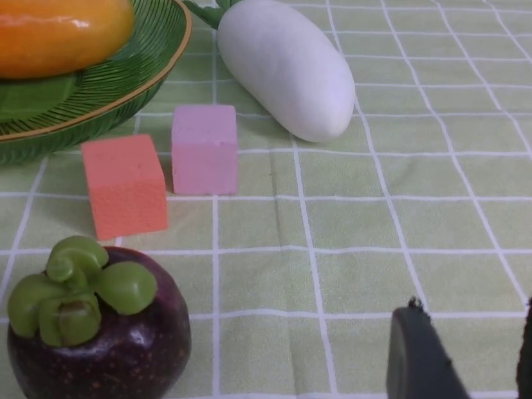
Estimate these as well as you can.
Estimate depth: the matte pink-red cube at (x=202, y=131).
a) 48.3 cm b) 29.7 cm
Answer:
b)
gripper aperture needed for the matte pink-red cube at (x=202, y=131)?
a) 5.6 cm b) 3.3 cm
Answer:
b)
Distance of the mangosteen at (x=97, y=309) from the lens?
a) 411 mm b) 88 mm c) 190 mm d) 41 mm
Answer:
c)
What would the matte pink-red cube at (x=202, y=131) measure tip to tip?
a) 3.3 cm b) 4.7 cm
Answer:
b)
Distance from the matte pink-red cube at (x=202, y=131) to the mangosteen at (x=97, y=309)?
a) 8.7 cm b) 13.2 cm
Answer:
b)
